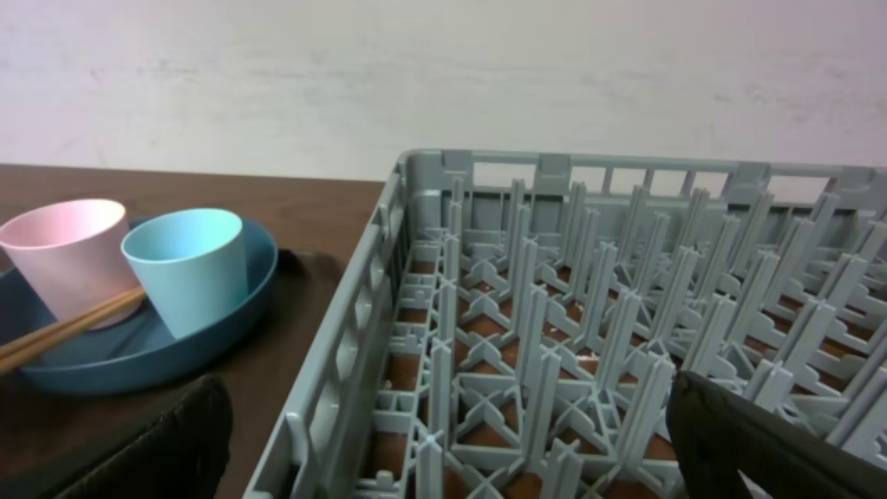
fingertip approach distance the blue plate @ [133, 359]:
0.143 metres
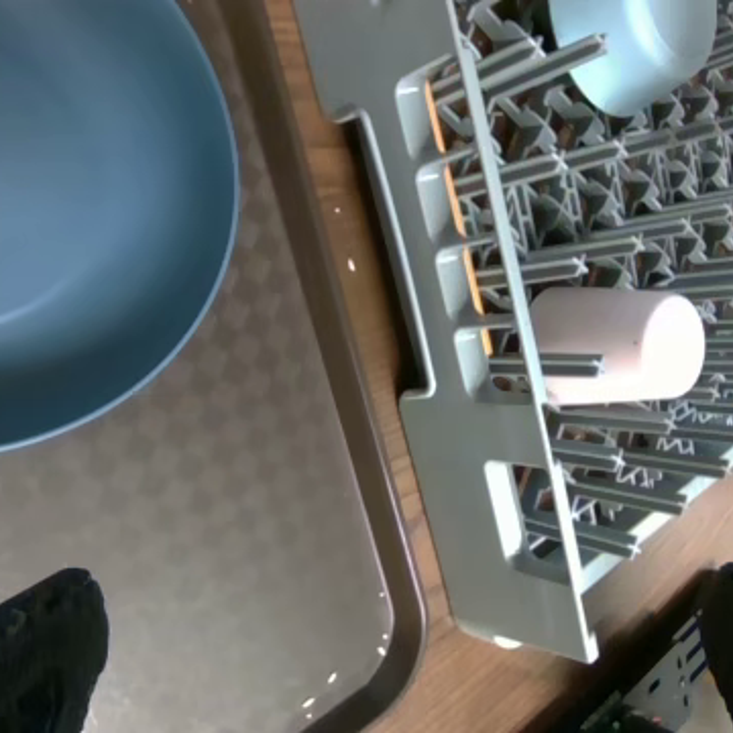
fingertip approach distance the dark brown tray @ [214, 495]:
0.183 metres
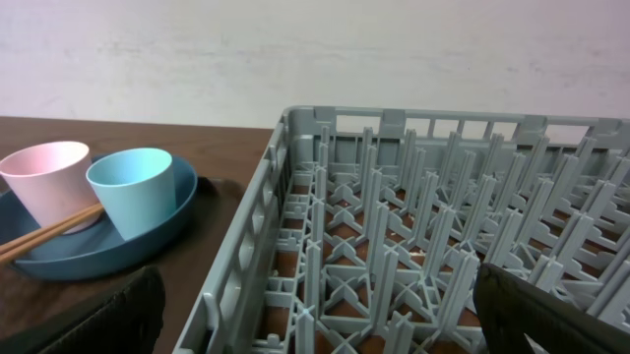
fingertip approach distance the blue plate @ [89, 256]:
0.140 metres
